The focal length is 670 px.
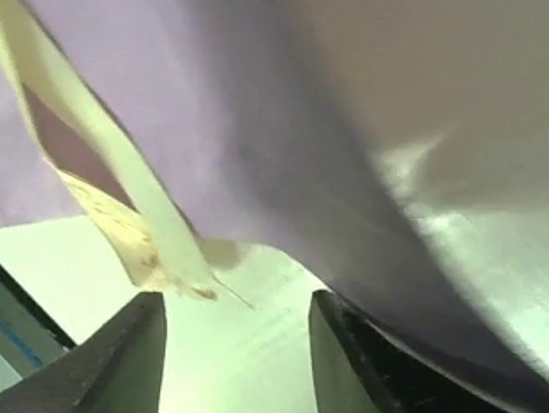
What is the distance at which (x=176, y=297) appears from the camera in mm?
264

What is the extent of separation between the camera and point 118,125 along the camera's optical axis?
19.3 cm

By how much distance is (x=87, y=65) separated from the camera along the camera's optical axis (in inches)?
7.19

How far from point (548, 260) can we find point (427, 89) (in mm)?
42

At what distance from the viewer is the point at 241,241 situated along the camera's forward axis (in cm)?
20.3

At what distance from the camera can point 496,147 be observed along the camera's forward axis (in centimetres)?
12.6

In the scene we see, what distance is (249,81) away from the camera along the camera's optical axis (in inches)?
6.03

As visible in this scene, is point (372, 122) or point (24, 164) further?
point (24, 164)

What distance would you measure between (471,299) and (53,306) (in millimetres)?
266

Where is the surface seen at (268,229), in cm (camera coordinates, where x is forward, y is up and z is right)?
(18.6, -0.6, -0.2)

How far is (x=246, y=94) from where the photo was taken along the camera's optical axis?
156 mm

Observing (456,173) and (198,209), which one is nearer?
(456,173)

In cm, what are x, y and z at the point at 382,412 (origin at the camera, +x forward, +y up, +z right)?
(8.1, -2.5, 1.3)

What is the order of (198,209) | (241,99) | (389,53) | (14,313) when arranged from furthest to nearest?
(14,313)
(198,209)
(241,99)
(389,53)

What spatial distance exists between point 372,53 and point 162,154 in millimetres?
80

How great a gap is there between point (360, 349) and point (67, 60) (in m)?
0.126

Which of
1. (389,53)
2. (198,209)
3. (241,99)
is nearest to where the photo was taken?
(389,53)

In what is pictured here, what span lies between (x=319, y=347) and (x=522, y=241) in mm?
46

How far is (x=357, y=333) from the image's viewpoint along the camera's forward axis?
4.43 inches

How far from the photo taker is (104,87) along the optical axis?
185 millimetres

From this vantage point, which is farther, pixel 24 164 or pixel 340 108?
pixel 24 164

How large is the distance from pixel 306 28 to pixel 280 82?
0.053ft

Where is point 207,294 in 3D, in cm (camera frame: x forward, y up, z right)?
(24.6, -3.2, -2.5)
